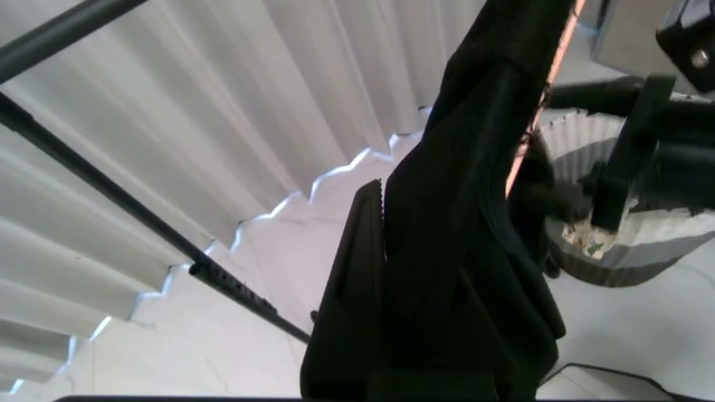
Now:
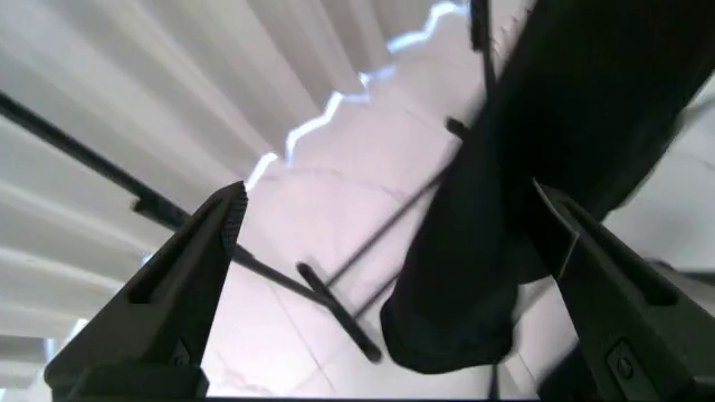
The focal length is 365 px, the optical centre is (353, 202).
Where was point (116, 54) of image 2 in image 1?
[180, 100]
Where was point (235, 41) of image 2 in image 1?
[283, 97]
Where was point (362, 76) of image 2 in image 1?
[392, 134]
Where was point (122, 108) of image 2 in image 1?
[175, 144]
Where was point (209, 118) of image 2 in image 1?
[248, 159]
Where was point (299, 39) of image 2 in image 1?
[340, 99]
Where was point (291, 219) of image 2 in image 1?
[305, 259]
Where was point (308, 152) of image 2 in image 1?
[332, 197]
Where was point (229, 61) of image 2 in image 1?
[275, 113]
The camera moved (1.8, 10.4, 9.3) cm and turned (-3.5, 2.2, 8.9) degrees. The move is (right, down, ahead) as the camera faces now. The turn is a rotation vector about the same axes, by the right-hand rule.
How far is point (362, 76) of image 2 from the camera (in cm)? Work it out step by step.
Match in image 1: (392, 134)
Lens distortion: small
Corrected for the turn = (392, 134) rotated by (3.5, -2.2, -8.9) degrees = (366, 107)
Shift in y = 107 − 76 = 31 px
Pixels from centre = 107 − 202 = -95 px
Depth = (focal length × move down − pixels from centre × move ahead) ÷ shift = (365 × 10.4 − (-95) × 9.3) ÷ 31 = (3796 − (-883.5)) ÷ 31 = 4679.5 ÷ 31 = 151.0 cm
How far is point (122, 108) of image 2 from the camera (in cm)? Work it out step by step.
Match in image 1: (175, 144)
Lens distortion: small
Corrected for the turn = (175, 144) rotated by (3.5, -2.2, -8.9) degrees = (147, 150)
Shift in y = 150 − 108 = 42 px
Pixels from centre = 150 − 202 = -52 px
Depth = (focal length × move down − pixels from centre × move ahead) ÷ shift = (365 × 10.4 − (-52) × 9.3) ÷ 42 = (3796 − (-483.6)) ÷ 42 = 4279.6 ÷ 42 = 101.9 cm
